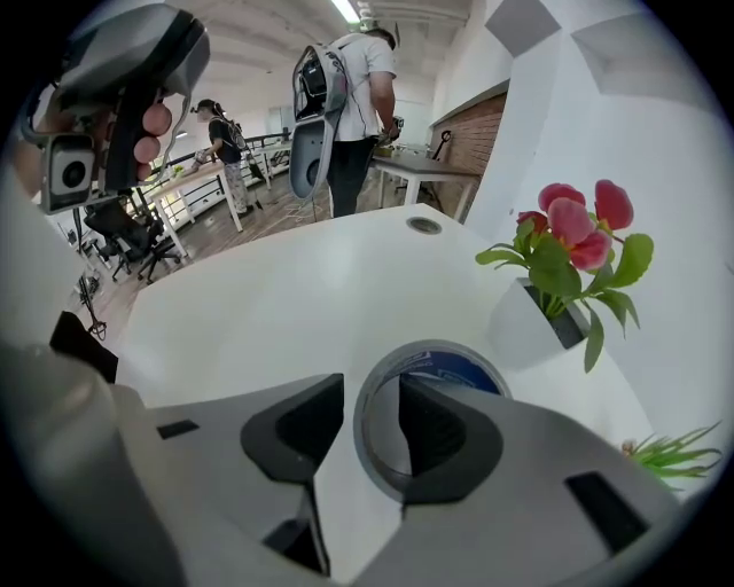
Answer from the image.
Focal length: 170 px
What's the camera's distance to the surface at (362, 232)?
Answer:
roughly 27.6 centimetres
Taking depth into account, what's the distance between the surface at (420, 353) and the surface at (248, 237)?
Answer:
roughly 208.1 centimetres
What is the true 3D distance from the surface at (259, 201) to the surface at (376, 378)?
Answer:
roughly 311.9 centimetres
How far off is the surface at (248, 237) from whoever took this picture?
Answer:
roughly 158.2 centimetres
Does the gap between the lens and the surface at (420, 353) exceed 4.1 centimetres?
Answer:
yes
the surface at (259, 201) further from lens than the surface at (376, 378)
Answer:
yes
Which is nearest the camera out of the surface at (432, 264) and the surface at (516, 298)?
Answer:
the surface at (516, 298)
